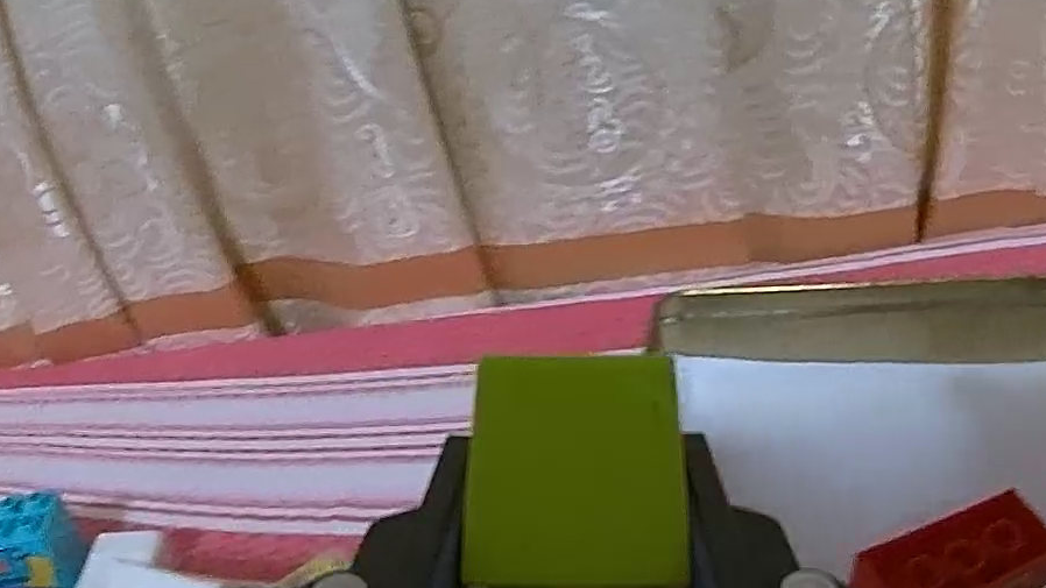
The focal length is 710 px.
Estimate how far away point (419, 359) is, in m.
0.38
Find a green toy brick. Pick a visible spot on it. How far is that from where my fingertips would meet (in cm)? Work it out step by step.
Where the fingertips would meet: at (572, 463), depth: about 13.1 cm
Green toy brick: at (578, 529), depth: about 9.2 cm
Ahead = object depth - fingertip depth = 9.2 - 13.1 = -3.9 cm
Right of the fingertips: about 0.1 cm
Down from the fingertips: about -0.1 cm
Straight-line distance = sqrt(ahead^2 + right^2 + down^2) = sqrt((-3.9)^2 + 0.1^2 + (-0.1)^2) = 3.9 cm
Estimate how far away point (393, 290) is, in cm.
41.4
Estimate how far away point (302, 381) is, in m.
0.37
